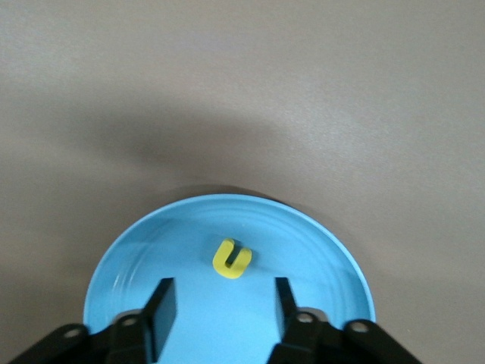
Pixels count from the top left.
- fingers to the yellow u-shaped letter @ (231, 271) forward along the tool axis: 3.1cm.
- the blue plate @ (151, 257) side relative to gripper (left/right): Left.
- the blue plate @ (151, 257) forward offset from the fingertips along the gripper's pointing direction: 4.2cm.
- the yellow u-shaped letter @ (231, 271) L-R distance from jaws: Right: 0.3cm.
